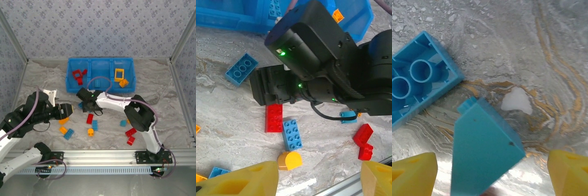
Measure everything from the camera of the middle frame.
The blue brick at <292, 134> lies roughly 11.0 inches from the fingertips.
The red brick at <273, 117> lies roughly 10.8 inches from the fingertips.
